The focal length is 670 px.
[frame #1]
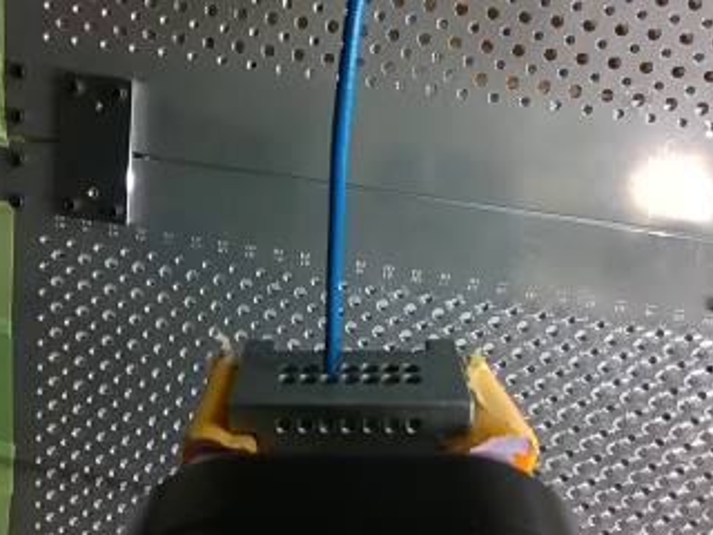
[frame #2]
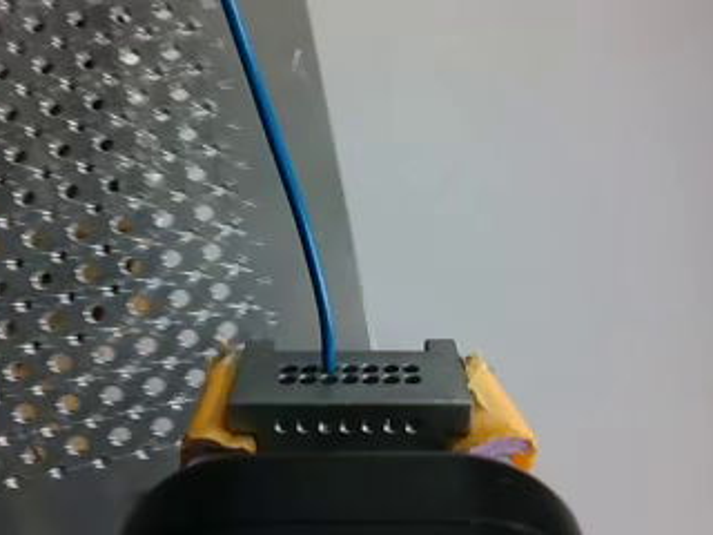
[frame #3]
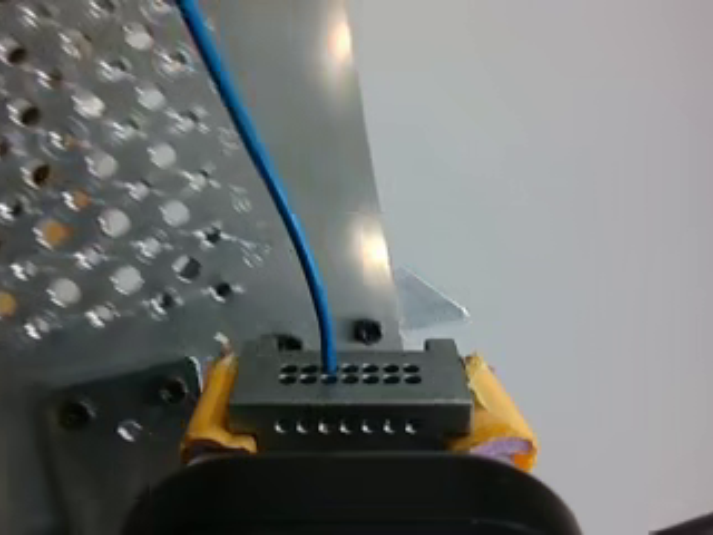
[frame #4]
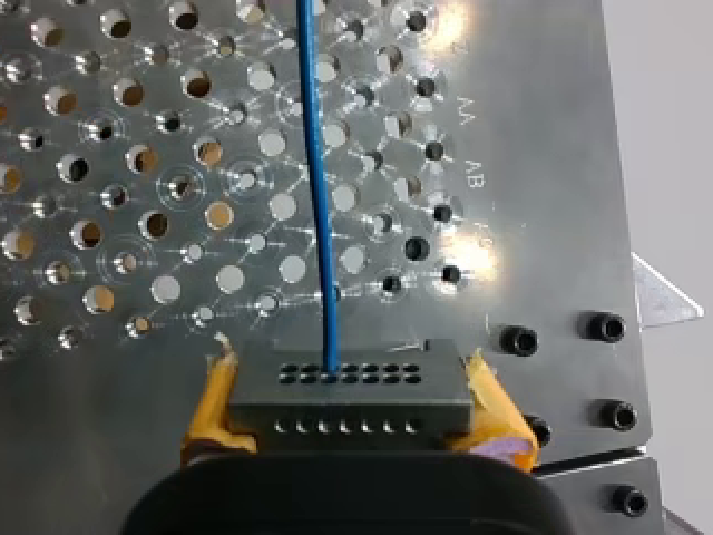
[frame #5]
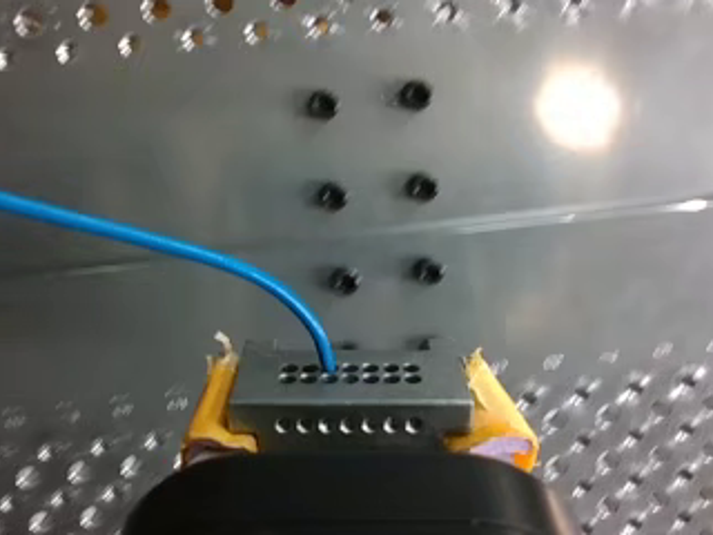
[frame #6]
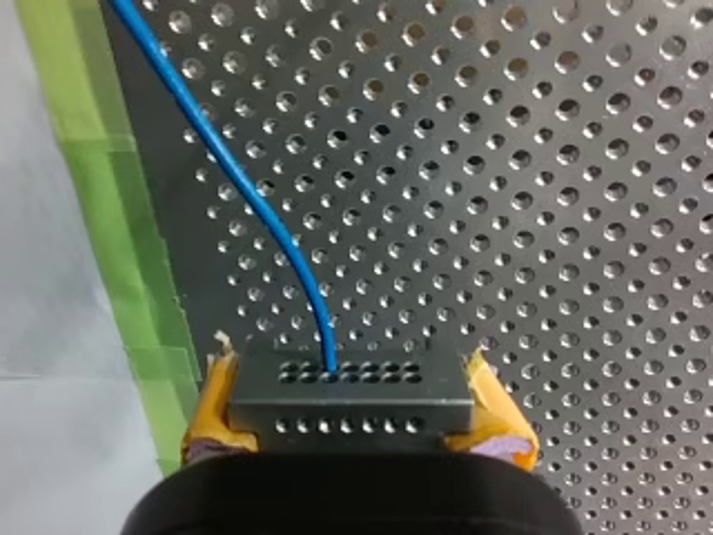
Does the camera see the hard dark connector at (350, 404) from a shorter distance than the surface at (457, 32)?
Yep
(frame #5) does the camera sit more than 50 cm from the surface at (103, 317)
Nope
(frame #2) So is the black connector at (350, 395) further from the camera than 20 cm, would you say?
Nope
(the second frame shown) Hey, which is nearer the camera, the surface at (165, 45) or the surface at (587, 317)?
Of the surface at (165, 45) and the surface at (587, 317), the one in front from the camera's view is the surface at (165, 45).
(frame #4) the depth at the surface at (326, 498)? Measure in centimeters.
The surface at (326, 498) sits 7.5 cm from the camera.
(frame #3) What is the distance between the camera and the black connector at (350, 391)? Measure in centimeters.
The distance between the lens and the black connector at (350, 391) is 11.2 cm.
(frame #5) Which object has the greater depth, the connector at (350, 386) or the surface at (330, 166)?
Of the connector at (350, 386) and the surface at (330, 166), the camera is farther from the surface at (330, 166).
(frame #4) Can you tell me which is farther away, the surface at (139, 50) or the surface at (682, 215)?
Seen from the camera, of the surface at (139, 50) and the surface at (682, 215) the further one is the surface at (682, 215).
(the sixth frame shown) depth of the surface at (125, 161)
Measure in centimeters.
The range from the camera to the surface at (125, 161) is 33.2 cm.
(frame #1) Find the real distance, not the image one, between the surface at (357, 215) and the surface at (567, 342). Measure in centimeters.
distance from the surface at (357, 215) to the surface at (567, 342) is roughly 17.2 cm
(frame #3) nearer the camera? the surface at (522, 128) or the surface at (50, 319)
Looking at the surface at (522, 128) and the surface at (50, 319), what sits nearer the lens is the surface at (50, 319).
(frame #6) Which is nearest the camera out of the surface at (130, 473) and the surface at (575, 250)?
Of the surface at (575, 250) and the surface at (130, 473), the one nearer the lens is the surface at (575, 250).
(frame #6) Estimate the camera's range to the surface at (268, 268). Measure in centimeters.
The depth of the surface at (268, 268) is 35.1 cm.
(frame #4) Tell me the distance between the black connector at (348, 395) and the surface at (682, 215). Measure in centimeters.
The 3D distance between the black connector at (348, 395) and the surface at (682, 215) comes to 18.3 cm.
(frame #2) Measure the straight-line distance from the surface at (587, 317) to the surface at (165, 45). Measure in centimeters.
The direct distance between the surface at (587, 317) and the surface at (165, 45) works out to 27.4 cm.
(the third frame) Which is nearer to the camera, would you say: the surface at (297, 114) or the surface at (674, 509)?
Comparing the surface at (297, 114) with the surface at (674, 509), the nearer to the camera is the surface at (297, 114).
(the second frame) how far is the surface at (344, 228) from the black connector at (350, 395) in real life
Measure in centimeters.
The estimated distance from the surface at (344, 228) to the black connector at (350, 395) is 24.1 cm.
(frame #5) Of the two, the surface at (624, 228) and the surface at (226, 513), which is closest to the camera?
Between the surface at (624, 228) and the surface at (226, 513), the one closer to the camera is the surface at (226, 513).
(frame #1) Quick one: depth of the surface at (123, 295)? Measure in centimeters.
From where the picture was taken, the surface at (123, 295) is about 49.1 cm away.
